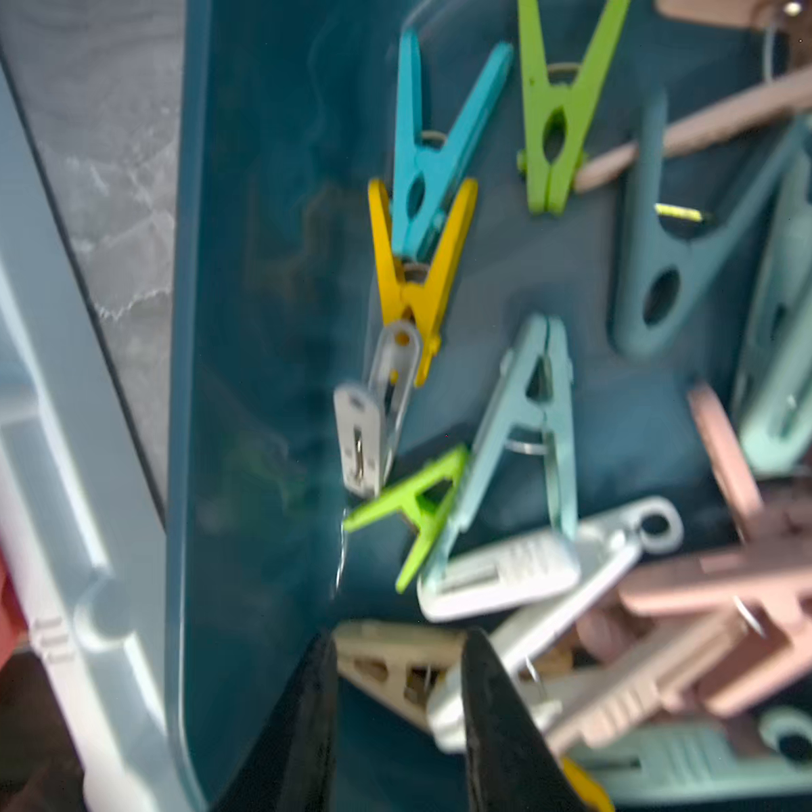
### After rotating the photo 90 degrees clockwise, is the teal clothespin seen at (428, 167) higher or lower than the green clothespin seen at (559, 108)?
higher

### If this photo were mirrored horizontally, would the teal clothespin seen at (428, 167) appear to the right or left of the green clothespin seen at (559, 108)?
right

